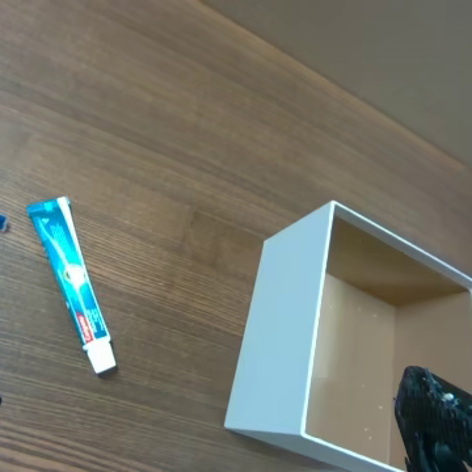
Q1. how much further does the gripper need to advance to be level with the teal laminate toothpaste tube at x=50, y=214
[a] 14.1 cm [b] 24.6 cm
A1. [b] 24.6 cm

Q2. Please say if the teal laminate toothpaste tube is on the left or right of the tool.
[a] left [b] right
A2. [a] left

